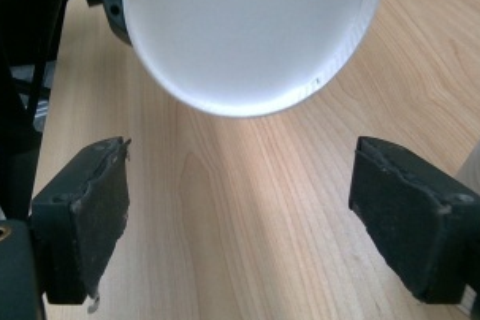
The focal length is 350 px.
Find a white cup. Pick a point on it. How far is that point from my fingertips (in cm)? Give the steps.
Where the fingertips would meet: pixel (238, 167), depth ≈ 11.2 cm
White cup: pixel (247, 19), depth ≈ 10.5 cm
Forward = object depth - fingertip depth = 10.5 - 11.2 = -0.7 cm
Right of the fingertips ≈ 0.2 cm
Down from the fingertips ≈ -4.6 cm
Straight-line distance = √(forward² + right² + down²) = √((-0.7)² + 0.2² + (-4.6)²) = 4.7 cm
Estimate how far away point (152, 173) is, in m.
0.251
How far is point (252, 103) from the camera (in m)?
0.116
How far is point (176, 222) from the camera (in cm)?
22.4
